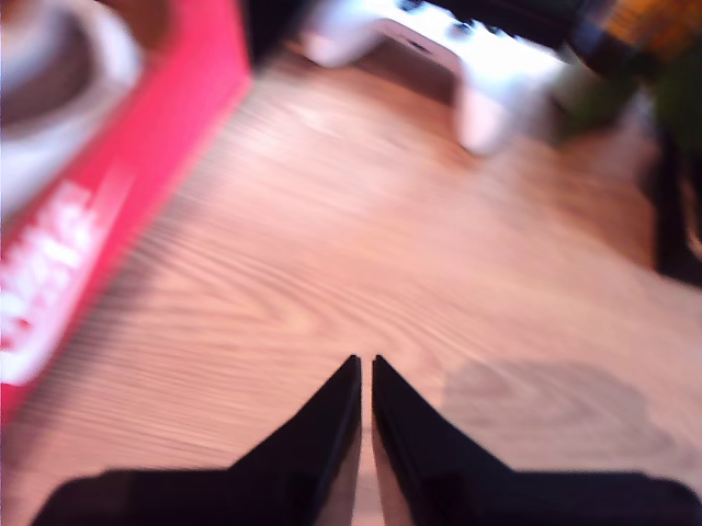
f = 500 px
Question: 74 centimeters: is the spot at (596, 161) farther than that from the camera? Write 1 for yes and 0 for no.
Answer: 0

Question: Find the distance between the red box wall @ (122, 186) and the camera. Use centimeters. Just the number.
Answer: 25.3

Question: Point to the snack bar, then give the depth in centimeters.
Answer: Not in view.

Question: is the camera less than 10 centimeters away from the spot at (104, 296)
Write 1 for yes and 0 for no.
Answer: 0

